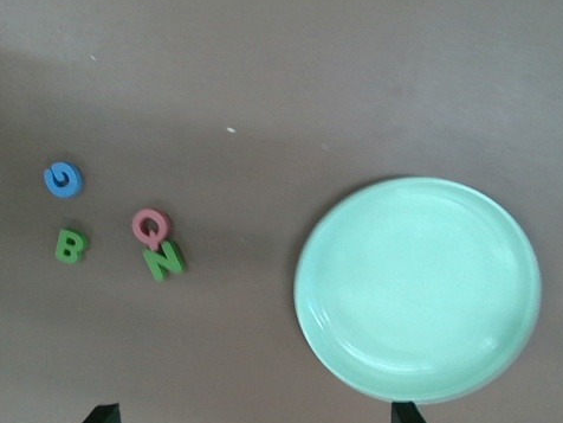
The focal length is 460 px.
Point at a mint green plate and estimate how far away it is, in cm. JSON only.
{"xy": [419, 282], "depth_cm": 39.8}
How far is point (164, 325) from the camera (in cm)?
44.3
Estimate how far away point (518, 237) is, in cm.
36.3
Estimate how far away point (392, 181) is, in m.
0.360
